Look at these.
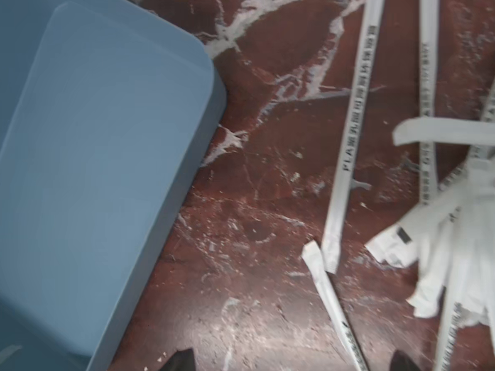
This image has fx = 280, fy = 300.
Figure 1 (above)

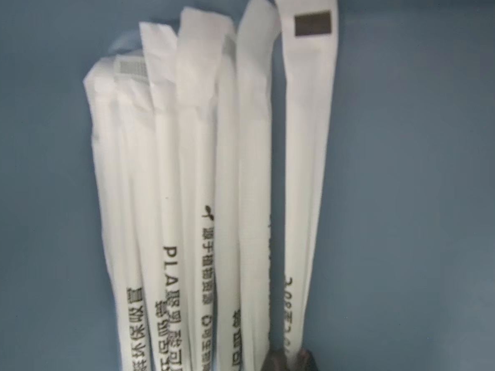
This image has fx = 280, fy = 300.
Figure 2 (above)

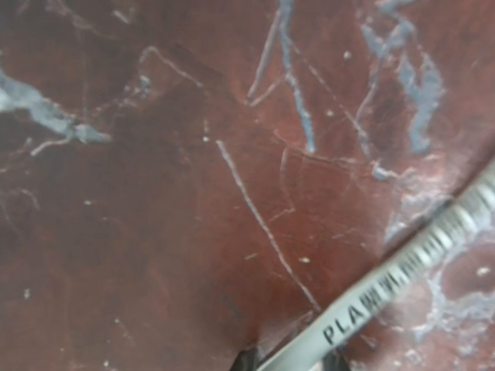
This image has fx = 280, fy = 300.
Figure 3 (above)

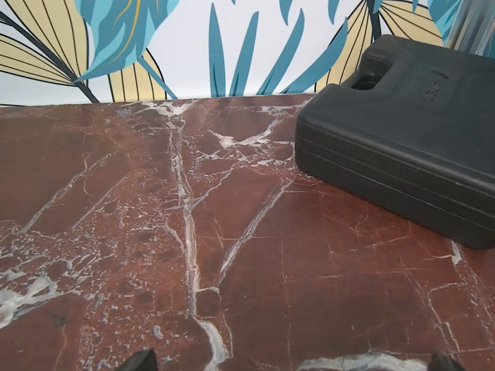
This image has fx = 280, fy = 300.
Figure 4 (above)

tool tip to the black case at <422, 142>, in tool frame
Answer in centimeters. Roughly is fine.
Right: 11 cm, up: 3 cm and forward: 16 cm

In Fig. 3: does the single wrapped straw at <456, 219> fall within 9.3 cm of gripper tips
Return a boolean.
True

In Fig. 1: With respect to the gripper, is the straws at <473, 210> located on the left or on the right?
Right

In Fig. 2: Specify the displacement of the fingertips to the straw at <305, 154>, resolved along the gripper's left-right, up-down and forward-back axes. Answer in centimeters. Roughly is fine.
Right: 0 cm, up: 6 cm and forward: 2 cm

